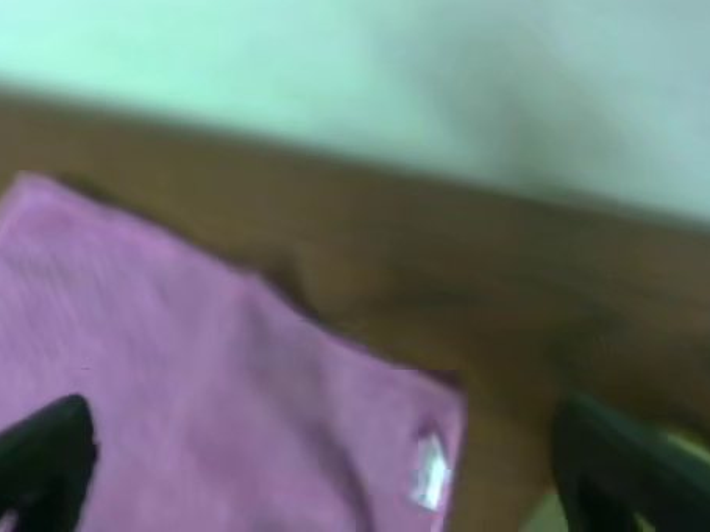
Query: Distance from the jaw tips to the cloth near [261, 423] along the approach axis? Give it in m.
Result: approximately 0.120 meters
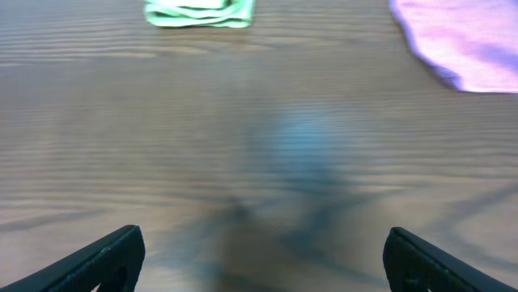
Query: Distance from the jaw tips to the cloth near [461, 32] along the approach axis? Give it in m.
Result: approximately 0.268 meters
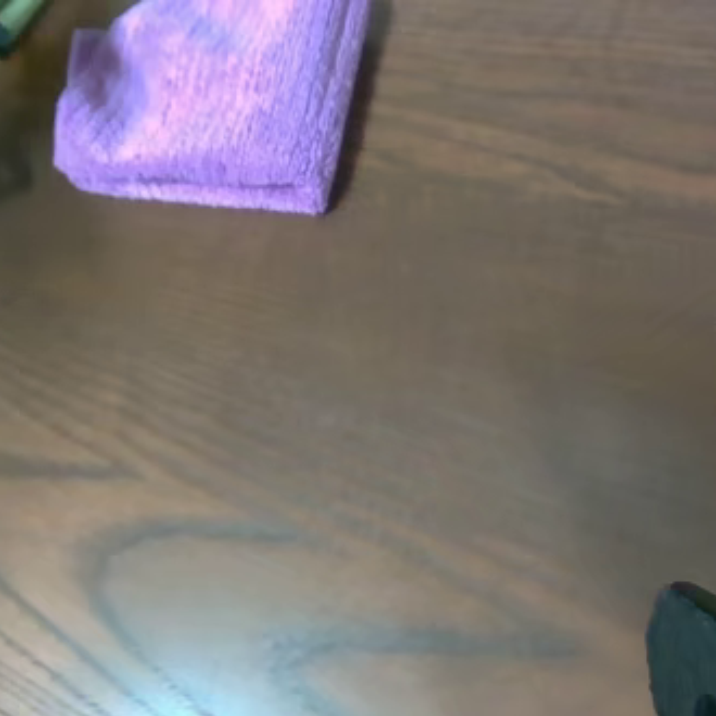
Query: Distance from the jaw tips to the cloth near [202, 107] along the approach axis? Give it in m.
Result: approximately 0.296 meters
